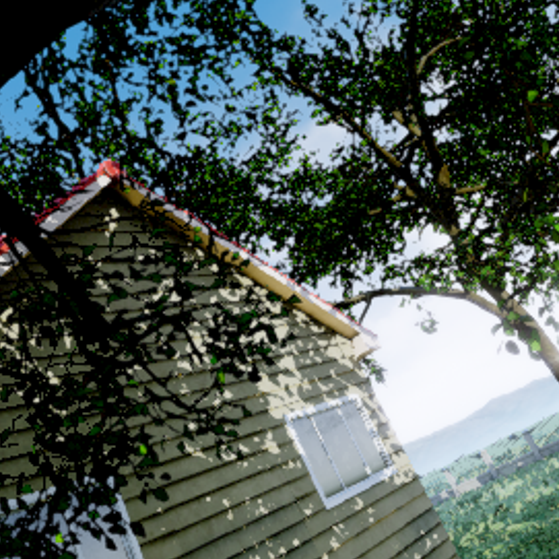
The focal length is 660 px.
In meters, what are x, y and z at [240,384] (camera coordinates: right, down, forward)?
(-0.55, 1.45, 9.32)

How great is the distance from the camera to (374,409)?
1121 centimetres

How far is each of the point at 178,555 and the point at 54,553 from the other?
3097mm

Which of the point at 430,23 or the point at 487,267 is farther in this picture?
the point at 430,23

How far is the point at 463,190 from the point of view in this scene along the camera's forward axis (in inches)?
1176

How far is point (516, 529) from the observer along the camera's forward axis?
85.3 ft

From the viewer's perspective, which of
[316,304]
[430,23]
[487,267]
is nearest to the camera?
[316,304]

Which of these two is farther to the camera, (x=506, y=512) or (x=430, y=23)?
(x=506, y=512)

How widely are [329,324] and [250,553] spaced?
4.57 m

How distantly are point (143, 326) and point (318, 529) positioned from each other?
353 cm

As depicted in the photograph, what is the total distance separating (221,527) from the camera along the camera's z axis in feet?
25.6

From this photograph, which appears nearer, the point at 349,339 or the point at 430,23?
the point at 349,339

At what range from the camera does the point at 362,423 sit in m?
10.9

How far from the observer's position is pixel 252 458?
343 inches

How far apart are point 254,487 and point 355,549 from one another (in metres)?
1.82

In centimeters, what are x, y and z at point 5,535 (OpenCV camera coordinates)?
(-167, 155, 408)

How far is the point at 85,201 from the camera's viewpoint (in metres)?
8.74

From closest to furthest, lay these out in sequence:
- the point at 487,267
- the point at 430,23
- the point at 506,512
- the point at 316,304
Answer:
the point at 316,304 < the point at 487,267 < the point at 430,23 < the point at 506,512

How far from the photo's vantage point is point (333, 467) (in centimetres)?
978

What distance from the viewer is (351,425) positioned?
34.9ft

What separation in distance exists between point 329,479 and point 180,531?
283cm

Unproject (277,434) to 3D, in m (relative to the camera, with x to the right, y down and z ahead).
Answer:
(-0.03, 2.13, 9.29)

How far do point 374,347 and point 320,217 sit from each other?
47.3 ft
